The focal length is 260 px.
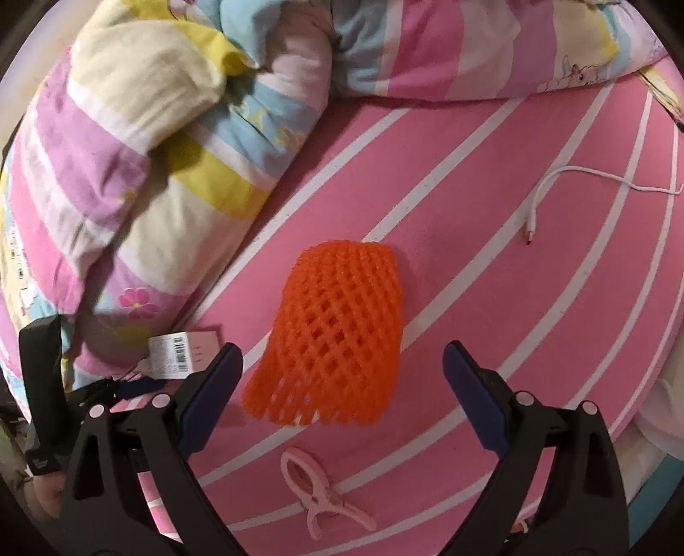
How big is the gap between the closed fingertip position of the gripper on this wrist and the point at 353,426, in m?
0.072

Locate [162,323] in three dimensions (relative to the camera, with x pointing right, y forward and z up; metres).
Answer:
(-0.160, 0.192, -0.044)

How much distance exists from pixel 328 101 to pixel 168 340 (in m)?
0.251

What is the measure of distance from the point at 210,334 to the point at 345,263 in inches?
5.37

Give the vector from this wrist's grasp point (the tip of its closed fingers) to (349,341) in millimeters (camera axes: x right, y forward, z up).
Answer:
(2, -16, 7)

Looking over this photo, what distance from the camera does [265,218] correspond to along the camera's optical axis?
202 millimetres

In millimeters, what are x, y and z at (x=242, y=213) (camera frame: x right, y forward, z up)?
(-74, 180, 45)

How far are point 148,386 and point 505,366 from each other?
12.24 inches

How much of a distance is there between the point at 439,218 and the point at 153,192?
190mm

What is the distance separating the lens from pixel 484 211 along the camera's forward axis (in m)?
0.156

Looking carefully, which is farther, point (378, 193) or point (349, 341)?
point (378, 193)

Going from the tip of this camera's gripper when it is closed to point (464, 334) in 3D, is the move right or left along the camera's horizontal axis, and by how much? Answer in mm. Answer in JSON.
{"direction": "right", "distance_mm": 74}

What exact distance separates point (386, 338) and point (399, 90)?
17.5 cm

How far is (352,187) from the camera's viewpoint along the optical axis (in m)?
0.186

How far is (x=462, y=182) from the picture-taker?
16.3 centimetres

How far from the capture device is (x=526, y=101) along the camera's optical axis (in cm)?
15.3

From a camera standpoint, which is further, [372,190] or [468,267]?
[372,190]

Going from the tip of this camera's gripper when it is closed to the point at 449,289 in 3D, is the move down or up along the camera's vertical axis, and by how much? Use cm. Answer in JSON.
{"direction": "up", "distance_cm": 2.7}

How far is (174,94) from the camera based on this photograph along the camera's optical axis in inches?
4.05

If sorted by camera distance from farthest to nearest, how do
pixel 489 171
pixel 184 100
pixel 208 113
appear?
1. pixel 489 171
2. pixel 208 113
3. pixel 184 100

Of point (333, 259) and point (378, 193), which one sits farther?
point (378, 193)

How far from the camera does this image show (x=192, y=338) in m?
0.180

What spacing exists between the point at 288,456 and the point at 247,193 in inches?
7.78

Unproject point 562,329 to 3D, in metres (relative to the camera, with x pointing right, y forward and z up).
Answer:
(0.146, 0.127, -0.036)

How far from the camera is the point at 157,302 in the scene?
0.560ft

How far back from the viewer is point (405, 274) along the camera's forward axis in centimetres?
16.5

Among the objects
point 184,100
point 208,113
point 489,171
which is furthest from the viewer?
point 489,171
